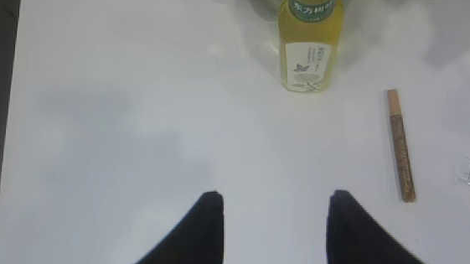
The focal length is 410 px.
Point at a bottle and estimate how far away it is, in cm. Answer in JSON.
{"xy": [311, 18], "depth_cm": 35.9}
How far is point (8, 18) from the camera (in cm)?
92.0
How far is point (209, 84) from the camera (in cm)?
50.8
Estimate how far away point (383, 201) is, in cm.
45.0
